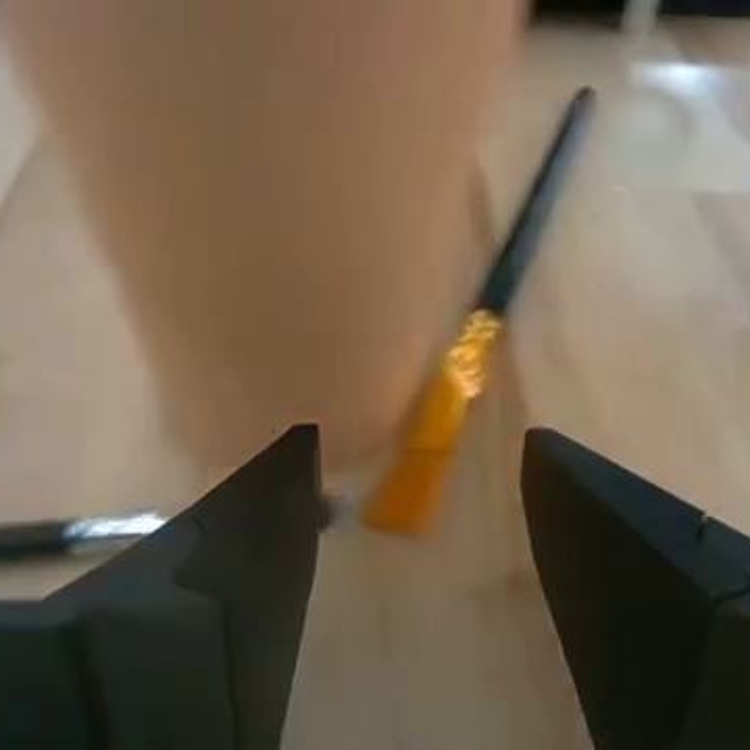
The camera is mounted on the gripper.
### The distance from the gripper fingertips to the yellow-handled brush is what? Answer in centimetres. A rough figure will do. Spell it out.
two centimetres

